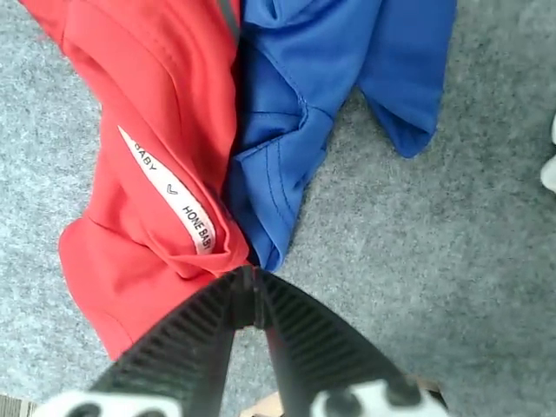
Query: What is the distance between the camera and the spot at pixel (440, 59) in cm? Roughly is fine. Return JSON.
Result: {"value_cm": 19}
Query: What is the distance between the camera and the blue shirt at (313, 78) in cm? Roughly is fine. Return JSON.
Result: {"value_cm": 16}
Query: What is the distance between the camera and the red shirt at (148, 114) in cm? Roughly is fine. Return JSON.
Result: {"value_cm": 13}
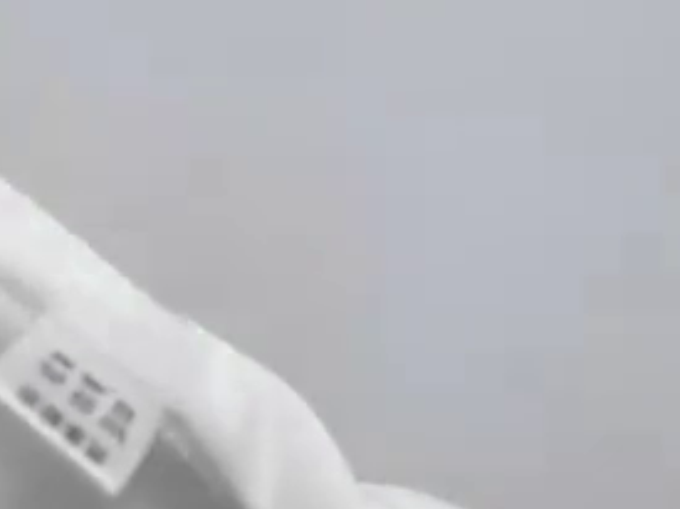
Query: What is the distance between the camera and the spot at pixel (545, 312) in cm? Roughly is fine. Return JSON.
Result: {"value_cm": 52}
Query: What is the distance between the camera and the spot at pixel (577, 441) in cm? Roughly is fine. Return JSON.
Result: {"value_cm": 52}
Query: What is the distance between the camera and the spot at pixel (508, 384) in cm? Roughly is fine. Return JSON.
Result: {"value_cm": 53}
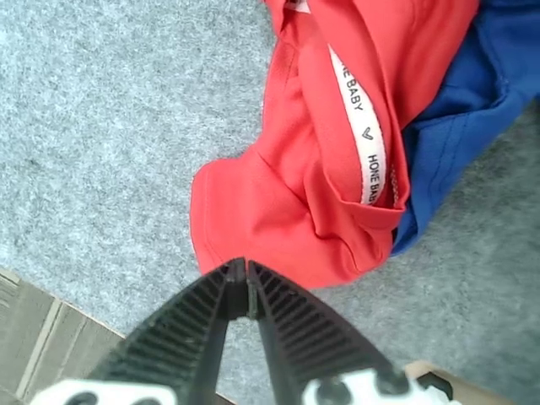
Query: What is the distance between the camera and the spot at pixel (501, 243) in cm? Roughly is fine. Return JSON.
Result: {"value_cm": 21}
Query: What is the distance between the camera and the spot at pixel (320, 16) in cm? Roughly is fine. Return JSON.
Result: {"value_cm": 14}
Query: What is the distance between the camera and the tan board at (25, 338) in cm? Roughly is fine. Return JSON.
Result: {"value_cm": 106}
